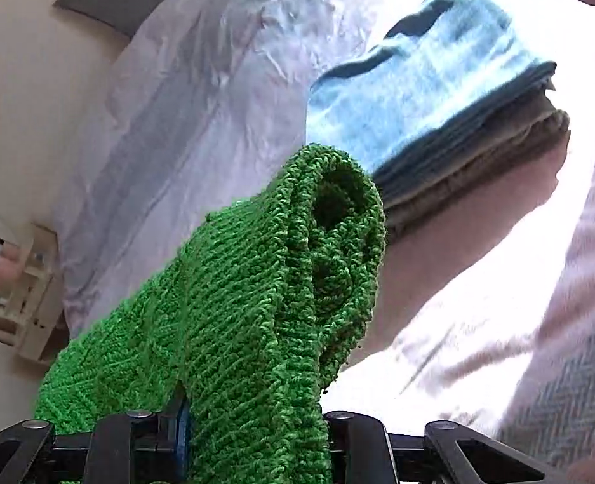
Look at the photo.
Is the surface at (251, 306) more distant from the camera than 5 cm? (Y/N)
Y
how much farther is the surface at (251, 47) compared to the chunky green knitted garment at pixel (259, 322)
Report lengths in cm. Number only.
101
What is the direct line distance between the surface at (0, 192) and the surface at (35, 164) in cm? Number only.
22
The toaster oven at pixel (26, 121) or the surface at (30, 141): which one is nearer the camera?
no toaster oven in view
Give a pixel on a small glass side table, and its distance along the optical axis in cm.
small glass side table not found
